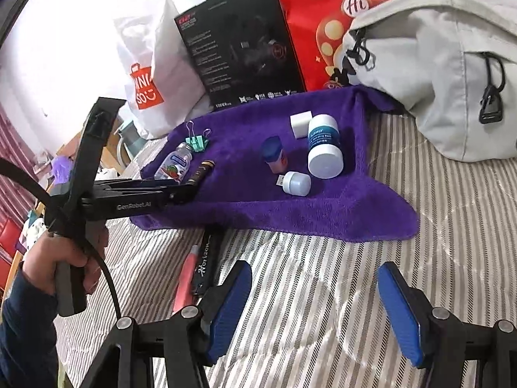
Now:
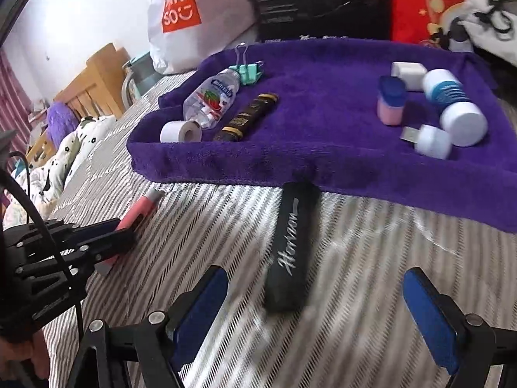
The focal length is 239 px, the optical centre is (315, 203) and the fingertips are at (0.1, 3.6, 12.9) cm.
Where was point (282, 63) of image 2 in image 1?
[224, 128]
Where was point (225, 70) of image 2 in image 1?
[180, 145]
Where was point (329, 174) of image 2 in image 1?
[224, 219]
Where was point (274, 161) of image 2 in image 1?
[194, 216]
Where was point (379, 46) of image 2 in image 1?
[285, 101]
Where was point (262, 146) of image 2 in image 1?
[188, 208]
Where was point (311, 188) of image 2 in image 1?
[220, 227]
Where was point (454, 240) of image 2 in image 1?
[309, 253]
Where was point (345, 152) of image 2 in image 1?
[225, 207]
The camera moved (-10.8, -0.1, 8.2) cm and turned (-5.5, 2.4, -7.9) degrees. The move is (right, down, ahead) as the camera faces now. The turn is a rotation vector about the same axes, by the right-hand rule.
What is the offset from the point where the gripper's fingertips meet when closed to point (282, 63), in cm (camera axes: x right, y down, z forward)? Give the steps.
Match in image 1: (224, 128)
Lens distortion: too large to triangulate
Estimated depth ≈ 27.1 cm
Right of the camera ≈ -4.3 cm
Down from the camera ≈ -18.2 cm
From the fingertips = (right, down, depth) - fingertips = (-4.3, -18.2, 27.1) - (0.1, 3.6, 12.9) = (-4.4, -21.8, 14.2) cm
Would closing now pinch that exact spot? no
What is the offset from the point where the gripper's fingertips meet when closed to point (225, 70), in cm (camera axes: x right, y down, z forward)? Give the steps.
Match in image 1: (180, 145)
Lens distortion: too large to triangulate
Estimated depth ≈ 22.6 cm
Right of the camera ≈ -10.2 cm
Down from the camera ≈ -15.0 cm
From the fingertips = (right, down, depth) - fingertips = (-10.2, -15.0, 22.6) - (0.1, 3.6, 12.9) = (-10.3, -18.6, 9.7) cm
Would closing now pinch that exact spot? no
